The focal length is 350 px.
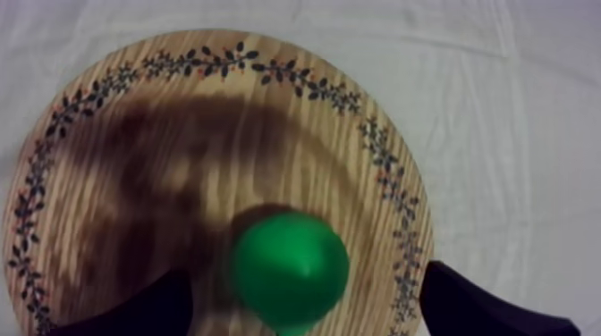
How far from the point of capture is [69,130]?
196 millimetres

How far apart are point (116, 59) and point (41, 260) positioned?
0.151 m

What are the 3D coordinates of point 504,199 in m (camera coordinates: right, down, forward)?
(0.191, 0.027, 0.282)

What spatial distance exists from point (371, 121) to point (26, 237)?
0.263 metres

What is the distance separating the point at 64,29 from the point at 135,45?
0.072 meters

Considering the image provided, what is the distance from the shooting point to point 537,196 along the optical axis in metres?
0.294

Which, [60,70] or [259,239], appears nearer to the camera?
[259,239]

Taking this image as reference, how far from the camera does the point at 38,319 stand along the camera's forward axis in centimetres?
17.8

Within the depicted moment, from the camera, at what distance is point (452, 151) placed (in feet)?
0.886

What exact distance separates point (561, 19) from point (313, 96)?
1.286 ft

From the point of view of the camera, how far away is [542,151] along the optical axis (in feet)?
0.987

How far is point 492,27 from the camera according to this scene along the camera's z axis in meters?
0.297

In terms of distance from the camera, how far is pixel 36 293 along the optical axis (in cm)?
18.0

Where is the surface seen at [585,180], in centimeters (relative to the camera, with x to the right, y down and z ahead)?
(35.3, 1.1, 32.1)

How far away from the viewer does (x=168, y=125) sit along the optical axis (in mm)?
217

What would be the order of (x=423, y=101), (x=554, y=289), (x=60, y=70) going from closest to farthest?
1. (x=60, y=70)
2. (x=423, y=101)
3. (x=554, y=289)

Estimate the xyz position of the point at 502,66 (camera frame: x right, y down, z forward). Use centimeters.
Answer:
(20.4, -10.6, 29.5)

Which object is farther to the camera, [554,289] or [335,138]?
[554,289]

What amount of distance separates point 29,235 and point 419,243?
0.929 ft

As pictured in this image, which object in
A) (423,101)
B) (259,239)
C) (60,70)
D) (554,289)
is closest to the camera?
(259,239)

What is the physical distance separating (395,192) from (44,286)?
0.866 ft

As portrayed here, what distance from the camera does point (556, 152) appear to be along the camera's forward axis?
30.8 cm
